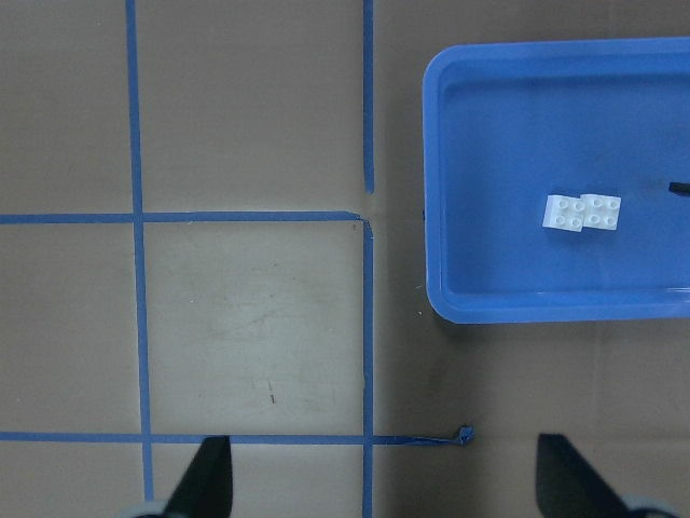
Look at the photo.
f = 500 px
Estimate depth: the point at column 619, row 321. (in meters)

0.518 m.

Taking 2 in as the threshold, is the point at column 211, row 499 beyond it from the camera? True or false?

True.

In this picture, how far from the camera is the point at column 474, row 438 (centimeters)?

53.3 cm.

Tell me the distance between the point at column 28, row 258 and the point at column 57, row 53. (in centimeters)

21.5 cm.

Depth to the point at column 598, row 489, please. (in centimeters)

11.3 cm.

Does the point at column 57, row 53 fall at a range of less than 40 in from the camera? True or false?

True.

